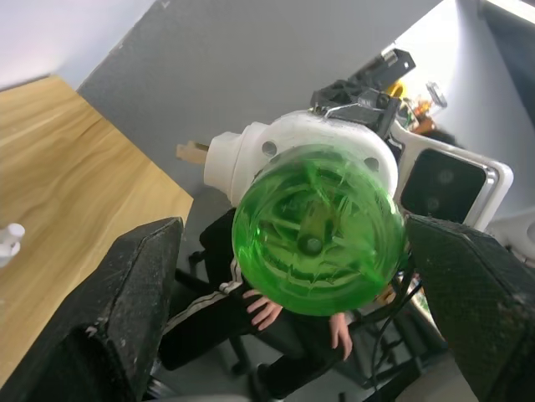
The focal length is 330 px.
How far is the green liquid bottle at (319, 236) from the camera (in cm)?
9.8
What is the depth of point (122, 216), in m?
0.424
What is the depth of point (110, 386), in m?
0.061
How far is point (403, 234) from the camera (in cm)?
9.8
